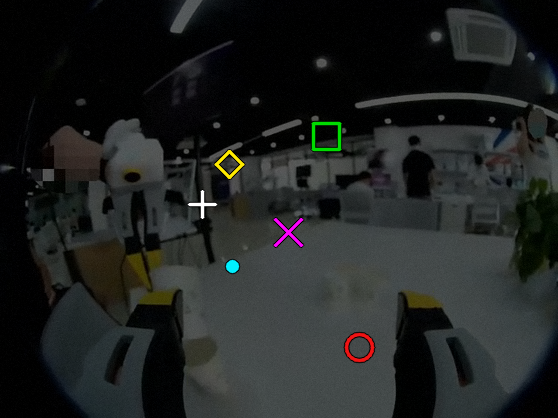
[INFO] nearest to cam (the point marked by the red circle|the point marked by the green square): the point marked by the red circle
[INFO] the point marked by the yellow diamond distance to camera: 5.54 m
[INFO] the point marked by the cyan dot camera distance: 0.65 m
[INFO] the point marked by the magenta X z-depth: 4.32 m
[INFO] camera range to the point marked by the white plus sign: 0.76 m
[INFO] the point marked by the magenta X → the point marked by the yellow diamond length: 2.98 m
